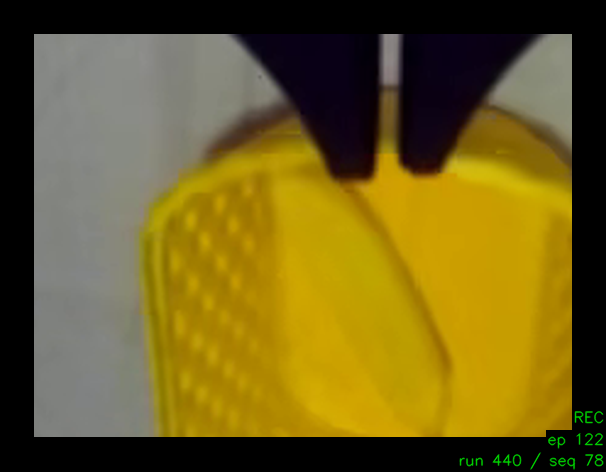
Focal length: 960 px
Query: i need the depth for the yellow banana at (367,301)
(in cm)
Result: 45.5 cm
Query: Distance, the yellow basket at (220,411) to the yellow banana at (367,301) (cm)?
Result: 8.7 cm
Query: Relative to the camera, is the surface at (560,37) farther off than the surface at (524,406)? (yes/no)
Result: No
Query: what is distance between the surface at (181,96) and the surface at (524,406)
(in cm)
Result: 22.1 cm
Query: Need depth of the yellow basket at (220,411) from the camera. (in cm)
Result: 43.7 cm
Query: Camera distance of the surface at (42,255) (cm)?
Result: 48.6 cm
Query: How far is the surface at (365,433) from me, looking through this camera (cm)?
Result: 48.3 cm
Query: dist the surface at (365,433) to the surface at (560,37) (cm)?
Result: 22.5 cm
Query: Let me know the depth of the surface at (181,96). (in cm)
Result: 43.0 cm
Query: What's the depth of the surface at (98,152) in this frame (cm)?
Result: 45.3 cm
